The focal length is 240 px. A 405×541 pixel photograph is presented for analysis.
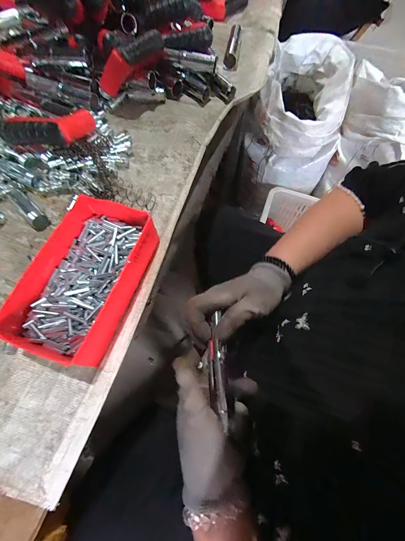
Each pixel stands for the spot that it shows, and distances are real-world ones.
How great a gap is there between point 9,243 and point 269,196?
71.6 cm

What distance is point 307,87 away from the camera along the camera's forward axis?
89.9 cm

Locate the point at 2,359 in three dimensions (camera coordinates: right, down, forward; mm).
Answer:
(-240, 107, 288)

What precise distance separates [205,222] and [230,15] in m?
0.54

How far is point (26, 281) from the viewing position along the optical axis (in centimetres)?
28.7

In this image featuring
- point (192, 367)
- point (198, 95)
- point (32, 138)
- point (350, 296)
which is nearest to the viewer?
point (350, 296)

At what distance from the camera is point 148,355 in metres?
0.82

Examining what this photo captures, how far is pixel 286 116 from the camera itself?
625mm

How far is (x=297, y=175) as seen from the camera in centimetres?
80.0

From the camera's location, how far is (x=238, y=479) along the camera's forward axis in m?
0.24

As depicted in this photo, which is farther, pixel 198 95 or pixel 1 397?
pixel 198 95

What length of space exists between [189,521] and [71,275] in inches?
11.17

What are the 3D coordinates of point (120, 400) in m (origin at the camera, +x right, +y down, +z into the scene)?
(-0.237, 0.373, 0.692)

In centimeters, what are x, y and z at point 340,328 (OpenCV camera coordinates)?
(12.0, 5.0, 20.8)

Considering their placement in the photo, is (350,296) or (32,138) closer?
(350,296)

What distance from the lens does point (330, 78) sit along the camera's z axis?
2.630 ft

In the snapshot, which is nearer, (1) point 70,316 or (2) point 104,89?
(1) point 70,316

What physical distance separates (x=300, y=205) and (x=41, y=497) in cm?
86.7

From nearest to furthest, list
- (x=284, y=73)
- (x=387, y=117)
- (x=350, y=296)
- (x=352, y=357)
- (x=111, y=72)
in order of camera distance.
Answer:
(x=352, y=357) → (x=350, y=296) → (x=111, y=72) → (x=387, y=117) → (x=284, y=73)

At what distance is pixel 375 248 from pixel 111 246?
11.77 inches

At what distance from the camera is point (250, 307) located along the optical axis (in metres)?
0.28

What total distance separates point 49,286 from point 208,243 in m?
0.32

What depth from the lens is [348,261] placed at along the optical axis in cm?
23.9
